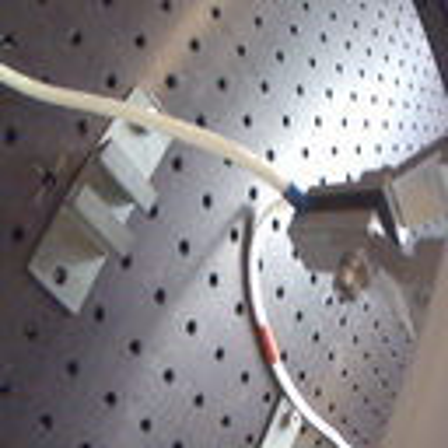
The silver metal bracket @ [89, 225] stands 2.8 cm high.
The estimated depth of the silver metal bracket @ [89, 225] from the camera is 14.8 cm.
